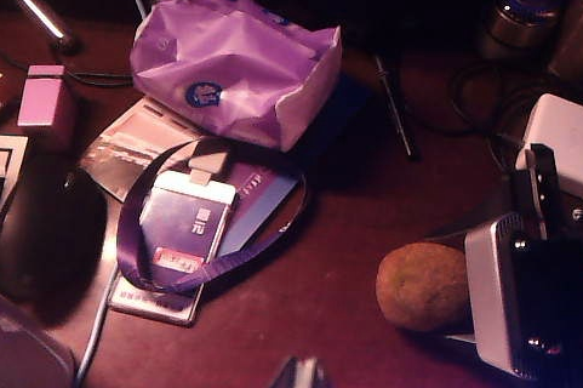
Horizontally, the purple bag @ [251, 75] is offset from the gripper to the left.
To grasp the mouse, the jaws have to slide left.
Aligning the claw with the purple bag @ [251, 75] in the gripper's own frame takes 7.0 cm left and 6.8 cm down.
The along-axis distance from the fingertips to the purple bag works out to 30.8 cm.
